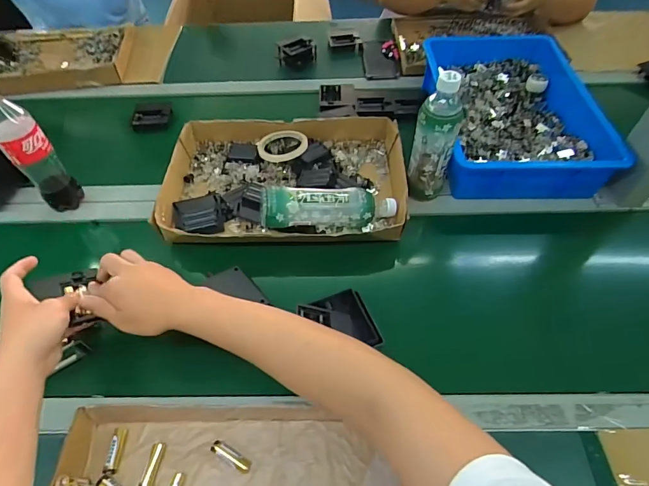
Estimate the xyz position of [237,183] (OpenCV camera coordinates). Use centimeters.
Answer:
(-16.3, -11.1, 72.7)

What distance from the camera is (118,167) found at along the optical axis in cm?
137.2

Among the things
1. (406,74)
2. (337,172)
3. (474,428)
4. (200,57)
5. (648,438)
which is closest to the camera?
(474,428)

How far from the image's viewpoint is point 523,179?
2.145 ft

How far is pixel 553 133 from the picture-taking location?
74.5 cm

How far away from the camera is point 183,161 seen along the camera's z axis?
729mm

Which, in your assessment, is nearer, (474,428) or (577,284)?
(474,428)

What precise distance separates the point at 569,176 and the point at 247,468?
65.9cm

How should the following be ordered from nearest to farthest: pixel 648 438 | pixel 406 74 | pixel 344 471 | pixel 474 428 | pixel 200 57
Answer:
1. pixel 474 428
2. pixel 344 471
3. pixel 648 438
4. pixel 406 74
5. pixel 200 57

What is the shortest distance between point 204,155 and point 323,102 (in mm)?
287

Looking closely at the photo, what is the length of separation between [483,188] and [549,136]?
0.197 m

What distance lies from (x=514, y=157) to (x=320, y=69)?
548 mm

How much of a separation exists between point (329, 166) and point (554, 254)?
1.703 ft

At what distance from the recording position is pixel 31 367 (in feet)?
1.316

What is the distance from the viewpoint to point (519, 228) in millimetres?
945

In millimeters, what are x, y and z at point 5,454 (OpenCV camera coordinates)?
(-284, 188, 344)

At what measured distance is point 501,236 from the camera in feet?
3.320

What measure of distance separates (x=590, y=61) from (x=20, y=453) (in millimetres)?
1313

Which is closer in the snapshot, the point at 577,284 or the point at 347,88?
the point at 577,284

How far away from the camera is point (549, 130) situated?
2.485 feet

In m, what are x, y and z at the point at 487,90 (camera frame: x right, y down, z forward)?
(0.351, -0.329, 0.855)

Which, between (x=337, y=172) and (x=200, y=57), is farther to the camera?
(x=200, y=57)

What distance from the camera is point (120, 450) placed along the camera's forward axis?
0.463m
